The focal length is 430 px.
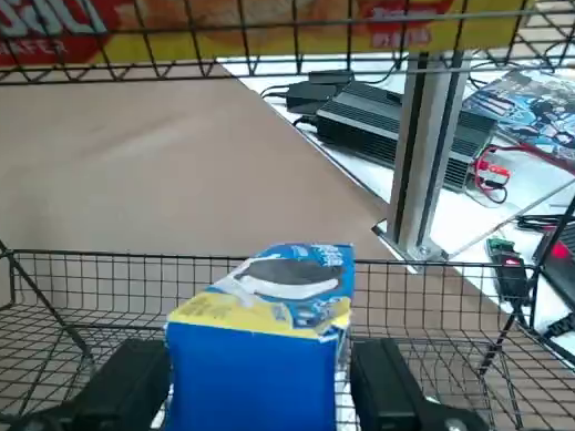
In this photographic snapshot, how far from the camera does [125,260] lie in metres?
0.538

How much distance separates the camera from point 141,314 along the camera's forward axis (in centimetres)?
46.7

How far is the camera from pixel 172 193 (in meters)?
0.628

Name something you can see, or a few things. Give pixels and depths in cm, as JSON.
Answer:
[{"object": "blue Oreo cookies", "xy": [253, 401], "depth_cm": 13.3}]

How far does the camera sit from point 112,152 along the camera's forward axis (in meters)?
0.715

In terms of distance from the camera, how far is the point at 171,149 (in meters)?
0.708

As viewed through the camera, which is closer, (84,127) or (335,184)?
(335,184)

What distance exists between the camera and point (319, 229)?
0.556 metres

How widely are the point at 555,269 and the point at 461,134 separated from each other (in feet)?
0.741

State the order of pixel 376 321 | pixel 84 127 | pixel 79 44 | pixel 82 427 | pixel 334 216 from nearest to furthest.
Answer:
pixel 82 427
pixel 79 44
pixel 376 321
pixel 334 216
pixel 84 127

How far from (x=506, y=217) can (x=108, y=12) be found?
0.555 m

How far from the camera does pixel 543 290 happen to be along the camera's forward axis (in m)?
0.467

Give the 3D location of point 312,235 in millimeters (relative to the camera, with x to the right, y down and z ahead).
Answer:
(33, 26, 549)

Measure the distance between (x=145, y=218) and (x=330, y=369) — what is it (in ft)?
1.672

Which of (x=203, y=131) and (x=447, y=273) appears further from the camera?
(x=203, y=131)

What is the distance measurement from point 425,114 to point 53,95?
0.795 meters

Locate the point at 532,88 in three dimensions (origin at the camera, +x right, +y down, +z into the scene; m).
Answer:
(0.425, -0.221, 0.739)

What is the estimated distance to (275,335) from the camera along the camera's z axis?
0.130 m
